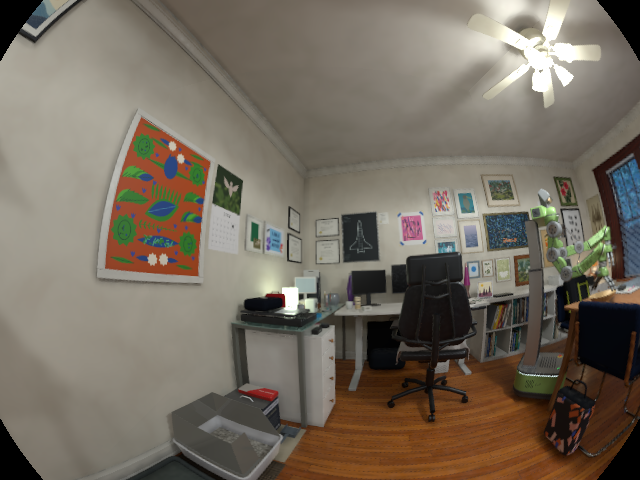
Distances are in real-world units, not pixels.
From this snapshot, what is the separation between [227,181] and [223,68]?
0.930 m

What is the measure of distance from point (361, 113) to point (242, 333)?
7.255 ft

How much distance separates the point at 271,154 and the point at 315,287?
154.3 centimetres

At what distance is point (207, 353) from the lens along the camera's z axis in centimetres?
113.6

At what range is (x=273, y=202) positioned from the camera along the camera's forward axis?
86.63 inches

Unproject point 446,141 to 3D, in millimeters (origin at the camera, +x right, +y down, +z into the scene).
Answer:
(1529, -1191, 2182)

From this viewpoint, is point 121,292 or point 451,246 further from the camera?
point 451,246

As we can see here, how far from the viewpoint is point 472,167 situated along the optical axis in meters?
2.442

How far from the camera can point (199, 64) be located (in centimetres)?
105.3

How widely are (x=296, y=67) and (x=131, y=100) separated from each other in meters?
1.184

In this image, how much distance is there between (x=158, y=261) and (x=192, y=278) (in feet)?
0.826

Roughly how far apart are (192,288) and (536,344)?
2368mm

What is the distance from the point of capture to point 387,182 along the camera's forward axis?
9.083 ft

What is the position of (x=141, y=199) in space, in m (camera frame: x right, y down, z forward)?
(-0.847, -0.192, 0.796)

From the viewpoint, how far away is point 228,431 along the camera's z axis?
0.934 metres

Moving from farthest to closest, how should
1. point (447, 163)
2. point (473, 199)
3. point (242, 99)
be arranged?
point (447, 163) > point (473, 199) > point (242, 99)

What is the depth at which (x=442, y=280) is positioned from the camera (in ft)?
4.005

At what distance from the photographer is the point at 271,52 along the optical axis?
3.774ft

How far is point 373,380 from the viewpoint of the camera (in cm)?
184.0

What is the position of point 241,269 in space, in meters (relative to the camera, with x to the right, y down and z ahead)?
(-0.603, 0.226, 1.613)

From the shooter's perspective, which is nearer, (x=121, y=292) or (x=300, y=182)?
(x=121, y=292)

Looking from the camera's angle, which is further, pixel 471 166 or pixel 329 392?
pixel 471 166

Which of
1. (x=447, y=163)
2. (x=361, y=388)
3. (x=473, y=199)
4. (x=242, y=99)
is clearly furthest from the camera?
(x=447, y=163)
